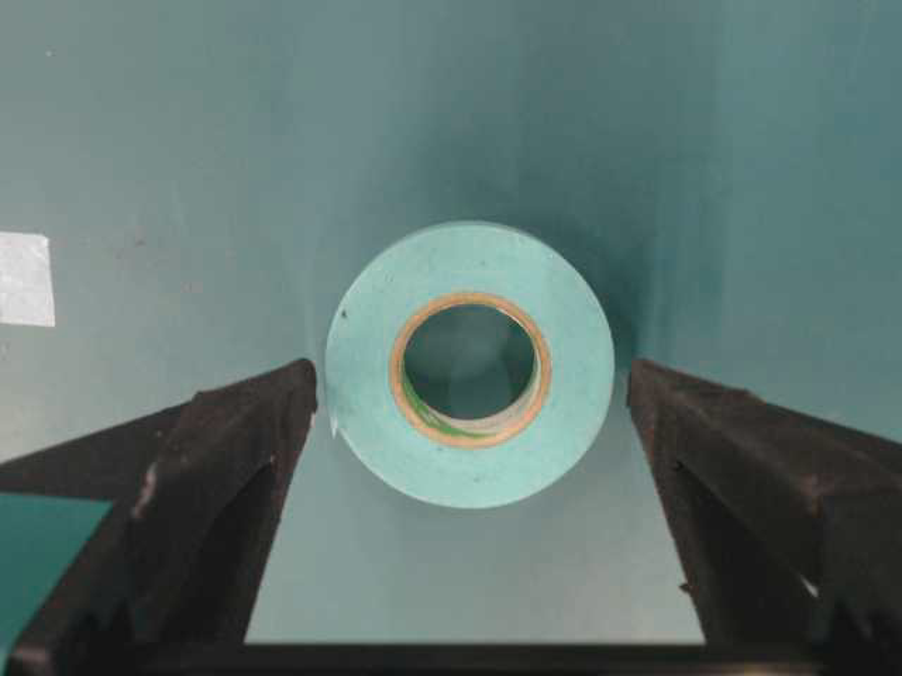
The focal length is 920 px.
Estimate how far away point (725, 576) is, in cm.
12.2
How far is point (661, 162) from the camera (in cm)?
17.1
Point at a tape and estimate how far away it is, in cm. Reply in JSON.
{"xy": [448, 461], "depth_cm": 17.2}
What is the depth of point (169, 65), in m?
0.169
